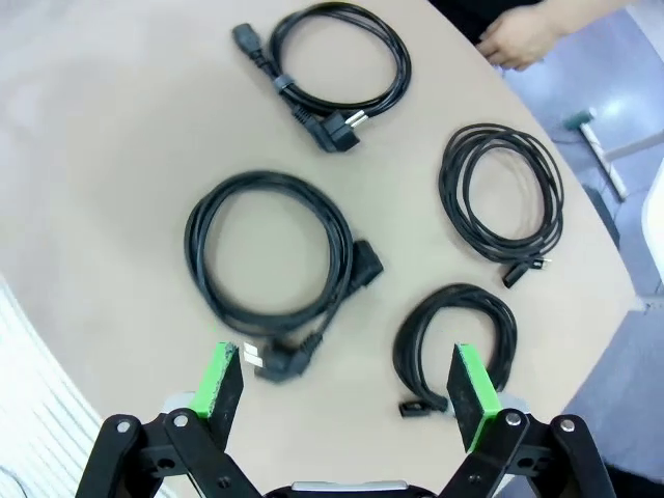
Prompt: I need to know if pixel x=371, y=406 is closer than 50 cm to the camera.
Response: yes

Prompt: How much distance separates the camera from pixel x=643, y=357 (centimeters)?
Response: 135 cm

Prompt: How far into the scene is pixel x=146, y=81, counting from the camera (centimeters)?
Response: 33 cm

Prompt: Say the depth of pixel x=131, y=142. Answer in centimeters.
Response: 32 cm

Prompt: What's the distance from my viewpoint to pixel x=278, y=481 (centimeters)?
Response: 33 cm

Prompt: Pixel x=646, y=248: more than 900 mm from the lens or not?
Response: yes

